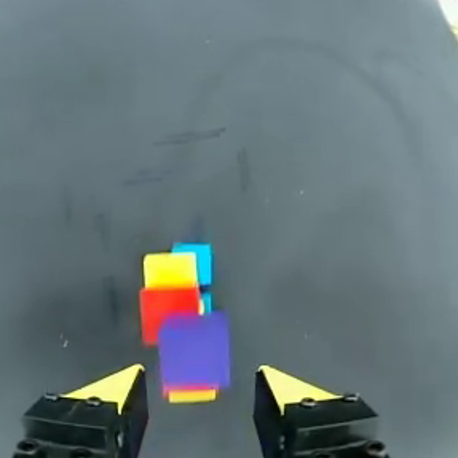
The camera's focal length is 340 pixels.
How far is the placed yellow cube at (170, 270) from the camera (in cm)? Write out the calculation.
Actual size ~ 3.3 cm
Edges: (142, 270), (197, 270)
Size in the image = 197 - 142 = 55 px
Depth = focal length * actual size / size in the image = 340 * 3.3 / 55 = 20.4 cm
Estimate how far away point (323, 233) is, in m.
0.29
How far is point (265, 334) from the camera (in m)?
0.29
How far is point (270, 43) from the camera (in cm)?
30.0
